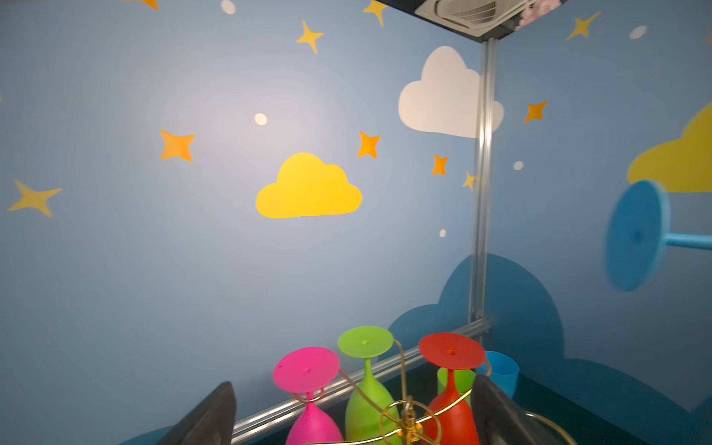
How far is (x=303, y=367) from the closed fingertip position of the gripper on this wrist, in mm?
217

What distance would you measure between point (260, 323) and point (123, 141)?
0.39m

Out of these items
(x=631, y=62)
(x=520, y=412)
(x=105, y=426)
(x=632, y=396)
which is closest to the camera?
(x=520, y=412)

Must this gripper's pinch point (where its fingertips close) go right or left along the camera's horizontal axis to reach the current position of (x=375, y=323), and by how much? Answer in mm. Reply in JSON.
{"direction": "right", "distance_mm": 70}

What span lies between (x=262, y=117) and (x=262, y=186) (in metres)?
0.12

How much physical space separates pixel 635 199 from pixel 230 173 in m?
0.85

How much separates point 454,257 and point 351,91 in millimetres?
565

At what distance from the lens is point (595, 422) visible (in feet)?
1.96

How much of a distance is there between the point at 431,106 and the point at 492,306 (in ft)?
2.08

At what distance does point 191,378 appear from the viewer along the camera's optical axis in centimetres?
49.8

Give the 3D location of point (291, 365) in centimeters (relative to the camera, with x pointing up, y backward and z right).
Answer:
(-12.9, -29.5, -6.9)

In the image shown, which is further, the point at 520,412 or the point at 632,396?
the point at 632,396

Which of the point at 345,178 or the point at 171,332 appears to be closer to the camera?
the point at 171,332

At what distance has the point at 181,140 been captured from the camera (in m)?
0.43

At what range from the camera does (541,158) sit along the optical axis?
0.68 meters

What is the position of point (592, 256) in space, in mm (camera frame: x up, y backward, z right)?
(-18, -614, 594)

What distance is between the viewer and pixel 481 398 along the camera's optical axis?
0.08 m

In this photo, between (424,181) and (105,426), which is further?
(424,181)

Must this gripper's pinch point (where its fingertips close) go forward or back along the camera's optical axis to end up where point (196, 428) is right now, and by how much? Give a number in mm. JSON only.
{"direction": "back", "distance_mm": 23}

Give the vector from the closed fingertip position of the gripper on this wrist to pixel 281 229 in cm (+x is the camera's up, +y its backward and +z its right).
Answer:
(8.6, -44.7, -14.9)

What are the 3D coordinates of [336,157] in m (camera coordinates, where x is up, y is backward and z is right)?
(0.193, -0.575, -0.034)

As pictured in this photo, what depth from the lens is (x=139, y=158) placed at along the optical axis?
1.349 ft

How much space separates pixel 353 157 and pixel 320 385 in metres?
0.47

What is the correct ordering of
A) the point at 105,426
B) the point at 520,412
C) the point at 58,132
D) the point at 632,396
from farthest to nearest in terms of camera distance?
the point at 632,396 > the point at 105,426 > the point at 58,132 > the point at 520,412

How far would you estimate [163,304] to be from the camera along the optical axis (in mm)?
458

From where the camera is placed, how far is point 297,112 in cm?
51.9

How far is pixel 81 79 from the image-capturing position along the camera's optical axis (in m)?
0.37
